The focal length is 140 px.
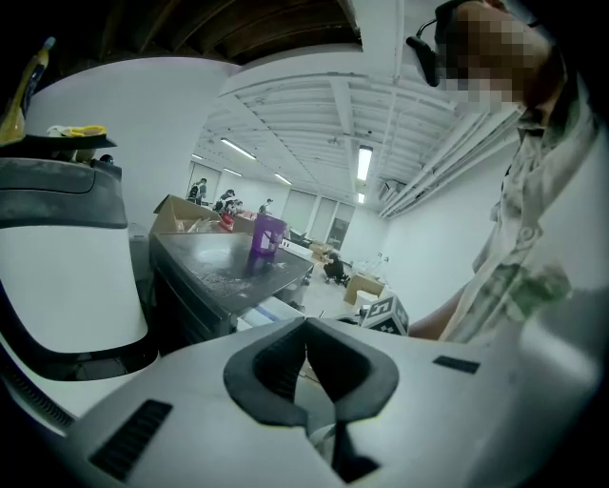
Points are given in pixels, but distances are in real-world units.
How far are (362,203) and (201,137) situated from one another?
5649 mm

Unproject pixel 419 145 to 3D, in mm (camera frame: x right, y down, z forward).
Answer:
(1682, -1474, 1497)

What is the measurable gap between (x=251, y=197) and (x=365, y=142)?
3982mm

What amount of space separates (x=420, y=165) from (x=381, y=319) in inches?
117.86

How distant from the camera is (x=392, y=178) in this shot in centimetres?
285.7

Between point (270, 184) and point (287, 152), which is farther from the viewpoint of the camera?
point (270, 184)

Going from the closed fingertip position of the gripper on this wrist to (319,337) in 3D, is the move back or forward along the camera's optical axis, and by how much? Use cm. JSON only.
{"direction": "back", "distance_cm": 2.5}

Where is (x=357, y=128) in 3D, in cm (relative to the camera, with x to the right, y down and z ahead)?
(81.9, -180.8, 175.7)

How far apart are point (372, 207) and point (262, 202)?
3.832 metres

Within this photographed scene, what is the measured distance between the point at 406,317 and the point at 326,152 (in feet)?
11.507

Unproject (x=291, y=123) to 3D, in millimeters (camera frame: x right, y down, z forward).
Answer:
(-221, -2251, 2153)

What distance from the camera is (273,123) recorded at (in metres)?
2.281

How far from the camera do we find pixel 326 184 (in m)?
4.722

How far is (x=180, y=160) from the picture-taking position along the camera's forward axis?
3.347 feet

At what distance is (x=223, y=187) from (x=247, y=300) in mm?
5640

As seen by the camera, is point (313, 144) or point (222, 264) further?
point (313, 144)

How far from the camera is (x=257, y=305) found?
33.4 cm

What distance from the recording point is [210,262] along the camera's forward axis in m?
0.420

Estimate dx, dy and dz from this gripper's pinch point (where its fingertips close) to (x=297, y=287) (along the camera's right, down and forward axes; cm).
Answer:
(-3.4, 11.7, 47.1)

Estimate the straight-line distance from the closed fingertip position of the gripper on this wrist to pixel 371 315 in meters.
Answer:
0.186

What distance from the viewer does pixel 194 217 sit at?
0.991 meters

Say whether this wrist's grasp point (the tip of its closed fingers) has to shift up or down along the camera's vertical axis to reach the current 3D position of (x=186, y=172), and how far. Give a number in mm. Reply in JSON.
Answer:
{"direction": "up", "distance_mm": 815}

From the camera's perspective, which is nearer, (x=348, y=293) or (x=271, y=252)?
(x=271, y=252)

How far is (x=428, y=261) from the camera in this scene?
187.1 cm

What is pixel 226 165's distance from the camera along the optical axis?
4.236 meters

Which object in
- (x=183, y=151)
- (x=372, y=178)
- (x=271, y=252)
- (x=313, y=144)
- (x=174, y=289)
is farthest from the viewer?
(x=372, y=178)

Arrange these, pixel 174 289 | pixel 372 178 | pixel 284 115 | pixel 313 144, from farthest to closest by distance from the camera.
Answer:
pixel 372 178
pixel 313 144
pixel 284 115
pixel 174 289
